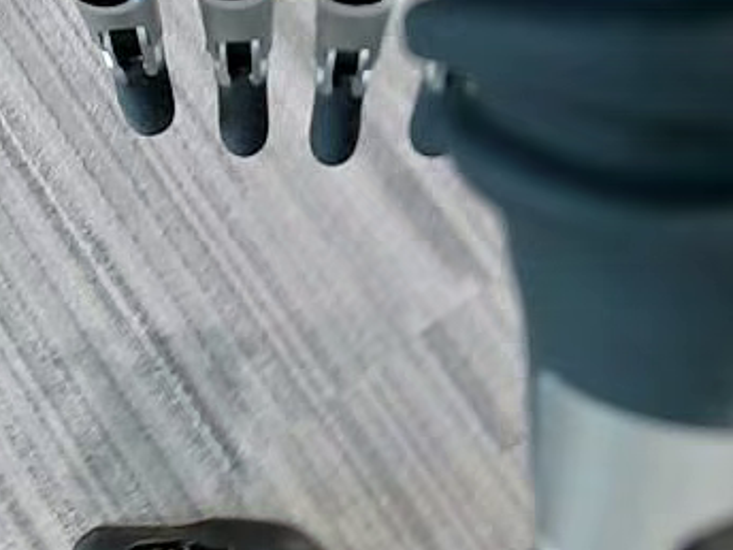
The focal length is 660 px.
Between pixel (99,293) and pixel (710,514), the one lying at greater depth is pixel (99,293).
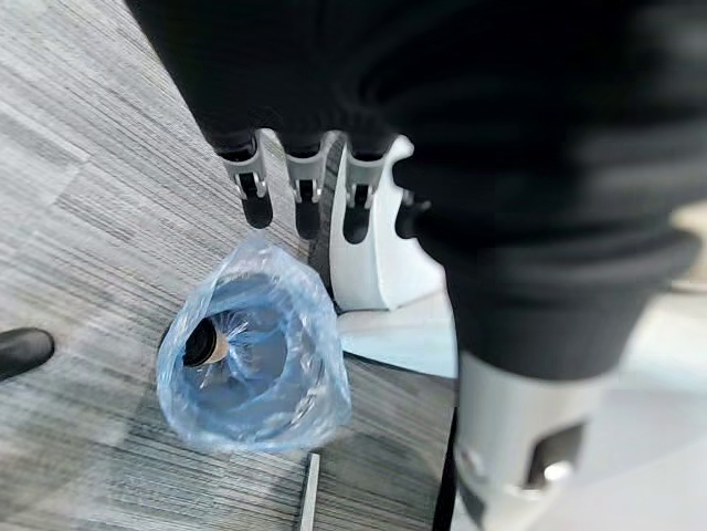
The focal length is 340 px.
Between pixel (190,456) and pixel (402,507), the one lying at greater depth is pixel (402,507).
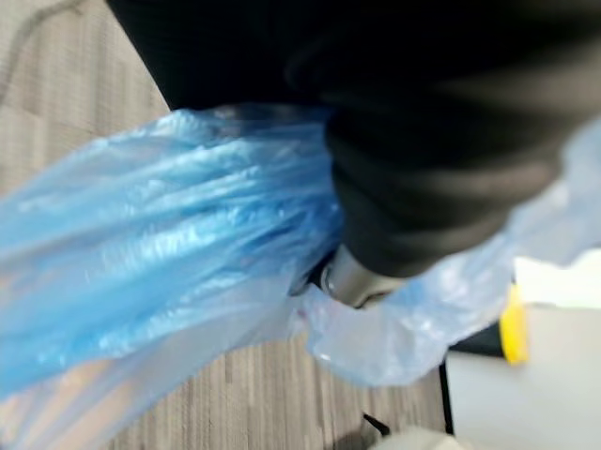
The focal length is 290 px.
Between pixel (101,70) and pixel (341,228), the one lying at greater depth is pixel (101,70).
